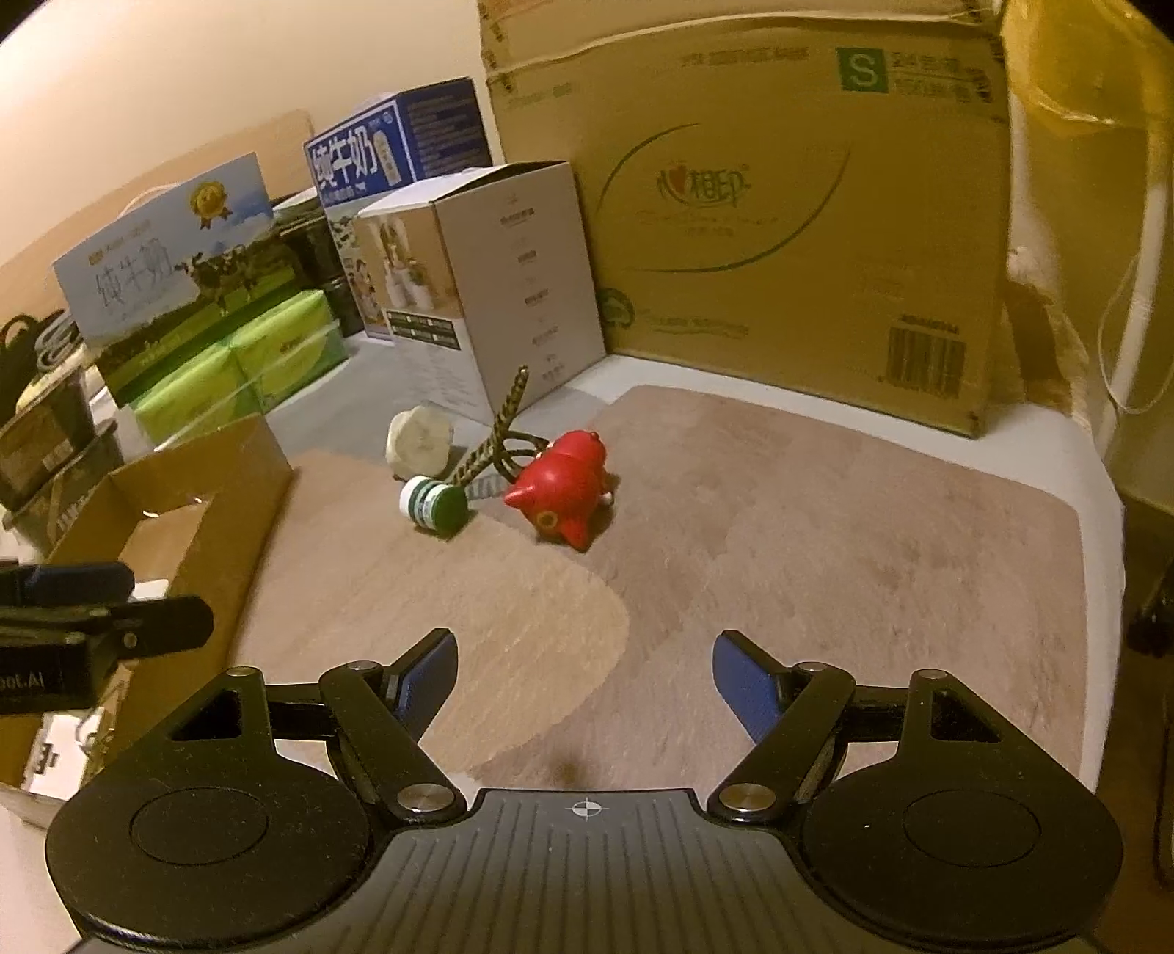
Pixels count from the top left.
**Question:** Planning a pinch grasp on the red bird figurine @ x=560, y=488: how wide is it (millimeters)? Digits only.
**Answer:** 44

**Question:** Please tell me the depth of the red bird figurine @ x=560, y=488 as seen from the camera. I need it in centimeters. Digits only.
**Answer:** 29.4

